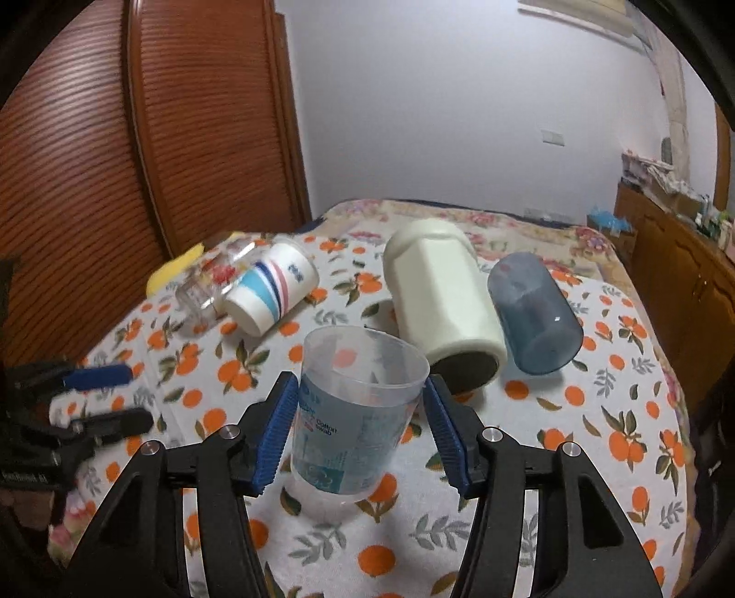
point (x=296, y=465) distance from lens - 123 mm
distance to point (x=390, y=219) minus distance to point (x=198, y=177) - 413 mm
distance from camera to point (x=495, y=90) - 1328 mm
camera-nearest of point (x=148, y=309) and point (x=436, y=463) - Point (x=436, y=463)
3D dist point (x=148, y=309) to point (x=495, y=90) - 2136 mm
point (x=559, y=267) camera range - 813 mm
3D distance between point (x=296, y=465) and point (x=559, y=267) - 1031 mm
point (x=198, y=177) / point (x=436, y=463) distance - 996 mm
